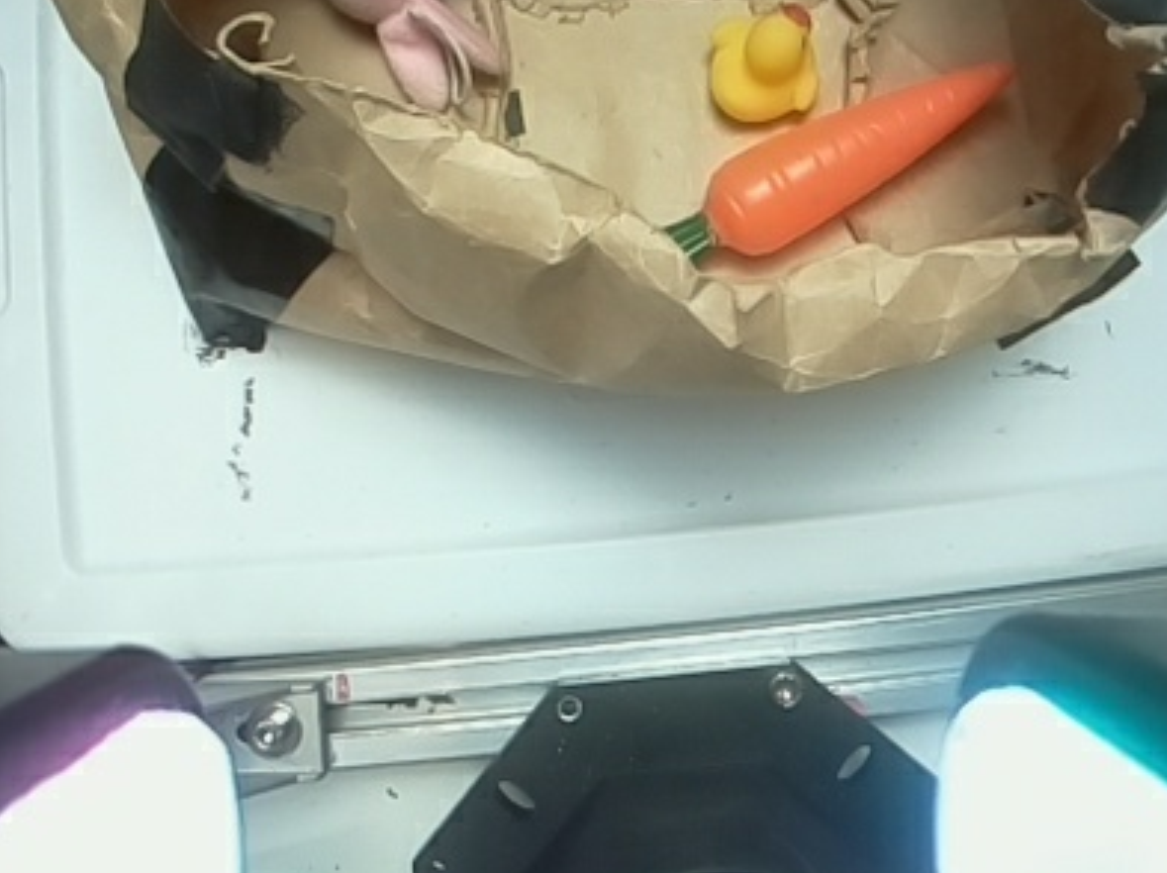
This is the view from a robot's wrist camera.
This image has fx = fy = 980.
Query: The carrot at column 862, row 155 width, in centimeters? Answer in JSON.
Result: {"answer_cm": 2.5}
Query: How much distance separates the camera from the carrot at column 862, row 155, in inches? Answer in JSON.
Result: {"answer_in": 11.0}
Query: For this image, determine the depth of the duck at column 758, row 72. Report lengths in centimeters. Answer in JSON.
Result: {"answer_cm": 28.4}
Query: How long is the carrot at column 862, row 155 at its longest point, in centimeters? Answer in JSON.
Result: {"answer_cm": 10.0}
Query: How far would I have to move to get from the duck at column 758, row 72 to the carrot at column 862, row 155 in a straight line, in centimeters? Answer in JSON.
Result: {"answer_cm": 3.9}
